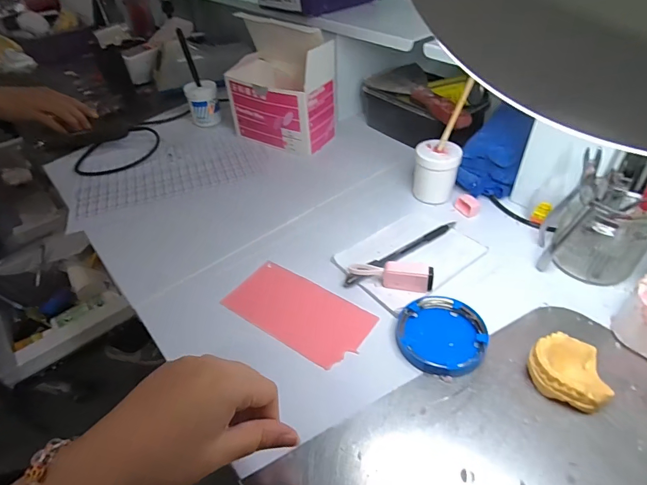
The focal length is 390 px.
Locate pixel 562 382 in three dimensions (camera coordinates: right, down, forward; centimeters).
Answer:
(18.4, 10.7, 30.3)

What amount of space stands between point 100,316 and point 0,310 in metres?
0.165

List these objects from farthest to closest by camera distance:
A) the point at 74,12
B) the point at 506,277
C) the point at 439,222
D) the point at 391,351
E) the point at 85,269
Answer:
the point at 74,12 → the point at 85,269 → the point at 439,222 → the point at 506,277 → the point at 391,351

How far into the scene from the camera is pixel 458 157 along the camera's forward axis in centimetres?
48.6

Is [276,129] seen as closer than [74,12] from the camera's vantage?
Yes

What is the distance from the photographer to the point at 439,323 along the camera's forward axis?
0.377 m

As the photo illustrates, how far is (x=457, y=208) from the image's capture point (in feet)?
1.656

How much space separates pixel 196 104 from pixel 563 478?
71.1 cm

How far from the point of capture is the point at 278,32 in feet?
1.921

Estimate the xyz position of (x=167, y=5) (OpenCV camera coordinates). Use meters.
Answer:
(-0.448, -0.684, 1.135)

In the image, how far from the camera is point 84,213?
0.544 metres

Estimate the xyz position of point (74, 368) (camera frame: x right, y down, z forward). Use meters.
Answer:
(-0.360, 0.182, 0.575)

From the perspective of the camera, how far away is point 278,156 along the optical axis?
2.081 ft

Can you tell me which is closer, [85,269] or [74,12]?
[85,269]

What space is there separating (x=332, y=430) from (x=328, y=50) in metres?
0.494

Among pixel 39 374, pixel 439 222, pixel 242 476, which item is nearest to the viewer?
pixel 242 476

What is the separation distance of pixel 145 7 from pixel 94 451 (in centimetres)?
131.0

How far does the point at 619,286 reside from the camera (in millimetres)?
399

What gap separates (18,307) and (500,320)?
0.689m

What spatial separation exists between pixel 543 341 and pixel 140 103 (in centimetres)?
87.3

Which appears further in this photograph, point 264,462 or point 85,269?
point 85,269

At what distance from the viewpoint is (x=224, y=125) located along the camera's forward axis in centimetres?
74.0

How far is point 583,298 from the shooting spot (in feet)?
1.292
